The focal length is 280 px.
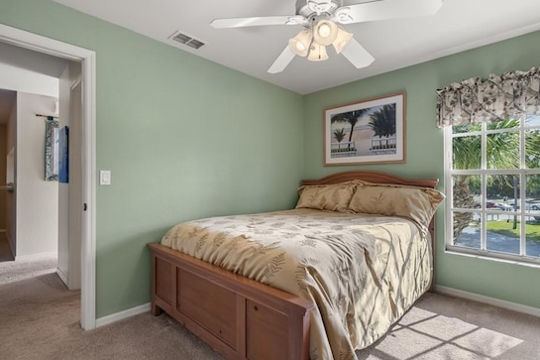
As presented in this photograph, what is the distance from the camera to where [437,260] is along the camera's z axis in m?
2.83

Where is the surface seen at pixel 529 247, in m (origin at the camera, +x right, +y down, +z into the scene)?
(2.33, 0.60, 2.39)

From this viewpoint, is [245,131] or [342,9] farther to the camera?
[245,131]

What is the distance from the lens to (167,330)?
2.14 m

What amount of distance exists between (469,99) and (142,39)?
307cm

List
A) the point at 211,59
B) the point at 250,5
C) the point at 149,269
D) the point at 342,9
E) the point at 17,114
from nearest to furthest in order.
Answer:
the point at 342,9 < the point at 250,5 < the point at 149,269 < the point at 211,59 < the point at 17,114

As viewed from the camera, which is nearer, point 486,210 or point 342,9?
point 342,9

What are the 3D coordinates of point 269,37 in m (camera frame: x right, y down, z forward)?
(0.00, -1.28, 2.53)

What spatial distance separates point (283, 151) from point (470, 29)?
92.2 inches

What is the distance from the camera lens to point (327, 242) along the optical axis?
1.68m

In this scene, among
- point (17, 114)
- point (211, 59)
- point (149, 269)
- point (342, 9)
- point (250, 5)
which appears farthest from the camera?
point (17, 114)

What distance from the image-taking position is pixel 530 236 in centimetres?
239

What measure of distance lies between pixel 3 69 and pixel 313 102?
12.5 ft

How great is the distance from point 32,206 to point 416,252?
5258mm

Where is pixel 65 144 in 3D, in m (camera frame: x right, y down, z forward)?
(-2.27, -0.40, 3.21)

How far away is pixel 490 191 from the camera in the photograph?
103 inches

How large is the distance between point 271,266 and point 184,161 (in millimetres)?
1688

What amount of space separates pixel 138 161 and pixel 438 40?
2.93 meters

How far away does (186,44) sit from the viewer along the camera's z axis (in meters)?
2.70

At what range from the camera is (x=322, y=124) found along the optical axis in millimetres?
3928

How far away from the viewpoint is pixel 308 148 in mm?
4116

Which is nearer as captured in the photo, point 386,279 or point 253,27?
point 386,279

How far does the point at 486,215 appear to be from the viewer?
104 inches
